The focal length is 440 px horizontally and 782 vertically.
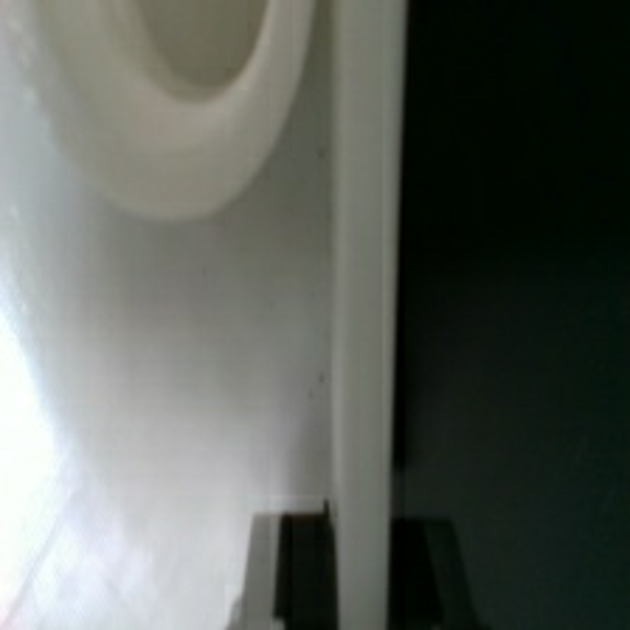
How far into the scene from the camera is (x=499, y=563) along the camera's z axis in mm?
129
